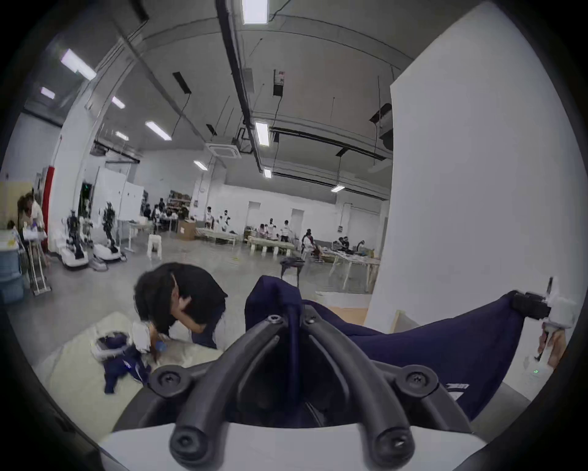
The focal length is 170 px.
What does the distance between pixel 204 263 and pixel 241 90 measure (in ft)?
13.259

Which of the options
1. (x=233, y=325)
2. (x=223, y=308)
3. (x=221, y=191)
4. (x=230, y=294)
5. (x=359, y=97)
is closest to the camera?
(x=223, y=308)

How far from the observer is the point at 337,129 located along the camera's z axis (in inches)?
217.83

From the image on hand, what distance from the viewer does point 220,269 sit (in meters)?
3.925

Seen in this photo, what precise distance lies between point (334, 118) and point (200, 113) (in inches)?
207.03

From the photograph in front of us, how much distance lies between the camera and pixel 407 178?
45.43 inches

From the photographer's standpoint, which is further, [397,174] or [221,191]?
[221,191]

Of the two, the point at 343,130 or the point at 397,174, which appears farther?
the point at 343,130

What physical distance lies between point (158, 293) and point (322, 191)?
8252 millimetres

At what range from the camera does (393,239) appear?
4.200 feet

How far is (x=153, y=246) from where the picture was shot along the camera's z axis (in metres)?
3.361

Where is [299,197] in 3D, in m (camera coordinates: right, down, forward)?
(0.225, -1.805, 8.086)

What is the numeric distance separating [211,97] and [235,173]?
383.2cm

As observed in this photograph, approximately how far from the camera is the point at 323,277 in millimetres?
4905

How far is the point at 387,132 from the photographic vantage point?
263.7 centimetres

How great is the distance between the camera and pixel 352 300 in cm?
329.7

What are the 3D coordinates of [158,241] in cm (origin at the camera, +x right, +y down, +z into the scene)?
(-320.3, 13.0, 332.3)

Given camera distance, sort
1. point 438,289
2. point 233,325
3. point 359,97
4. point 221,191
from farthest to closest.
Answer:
point 221,191
point 359,97
point 233,325
point 438,289

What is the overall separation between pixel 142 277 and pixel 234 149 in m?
5.126

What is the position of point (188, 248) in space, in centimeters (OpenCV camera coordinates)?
(-353.2, 40.8, 512.3)

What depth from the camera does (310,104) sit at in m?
4.598

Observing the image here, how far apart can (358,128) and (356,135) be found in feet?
1.014
